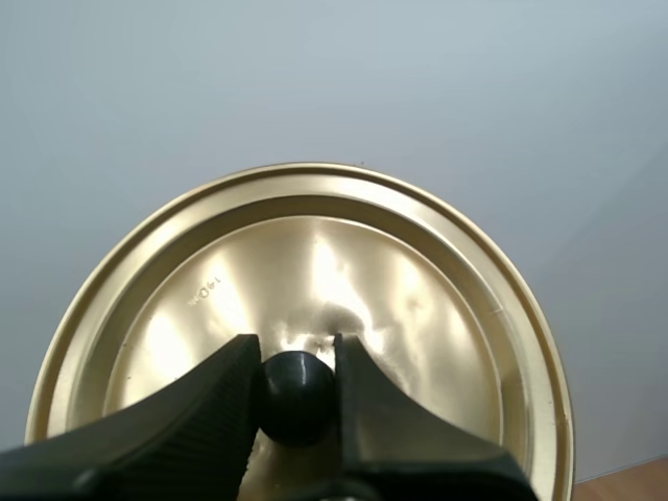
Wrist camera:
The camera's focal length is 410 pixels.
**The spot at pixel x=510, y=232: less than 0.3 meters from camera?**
no

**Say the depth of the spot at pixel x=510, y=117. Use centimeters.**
44.2

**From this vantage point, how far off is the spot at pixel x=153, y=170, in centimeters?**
38.5

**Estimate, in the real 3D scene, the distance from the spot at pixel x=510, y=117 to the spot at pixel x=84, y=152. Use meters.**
0.432

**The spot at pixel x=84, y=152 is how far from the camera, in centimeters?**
37.0

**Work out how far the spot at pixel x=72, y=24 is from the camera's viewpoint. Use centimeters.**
35.3

